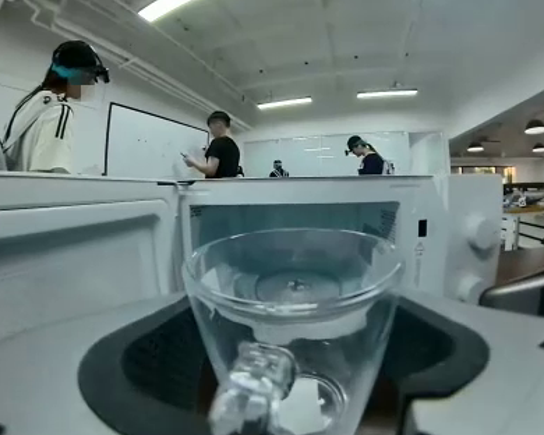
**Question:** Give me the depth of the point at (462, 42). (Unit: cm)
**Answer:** 221.7 centimeters

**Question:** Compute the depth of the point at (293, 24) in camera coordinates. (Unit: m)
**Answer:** 2.712 meters

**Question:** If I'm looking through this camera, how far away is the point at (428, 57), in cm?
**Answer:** 296.0 centimeters

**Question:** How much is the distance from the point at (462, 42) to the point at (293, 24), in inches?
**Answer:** 131.8 inches

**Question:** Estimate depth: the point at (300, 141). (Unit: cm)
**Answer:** 530.0 centimeters

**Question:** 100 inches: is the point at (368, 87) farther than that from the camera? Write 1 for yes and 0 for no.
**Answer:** 1

